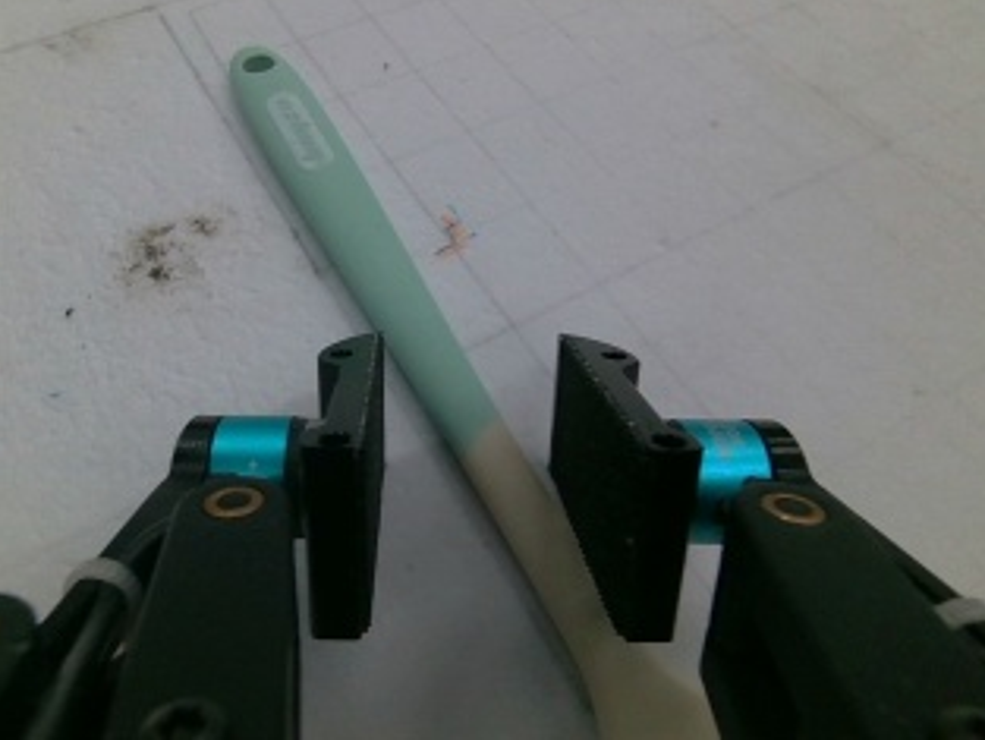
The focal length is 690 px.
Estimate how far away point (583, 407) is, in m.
0.09
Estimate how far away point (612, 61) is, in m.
0.17
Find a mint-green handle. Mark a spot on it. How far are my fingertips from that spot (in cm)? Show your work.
Where the fingertips would meet: at (464, 407), depth ≈ 11.4 cm
Mint-green handle: at (309, 162), depth ≈ 13.8 cm
Forward = object depth − fingertip depth = 13.8 − 11.4 = 2.4 cm
Right of the fingertips ≈ -2.9 cm
Down from the fingertips ≈ -4.8 cm
Total distance = √(forward² + right² + down²) = √(2.4² + (-2.9)² + (-4.8)²) = 6.1 cm
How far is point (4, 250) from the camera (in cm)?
13.3
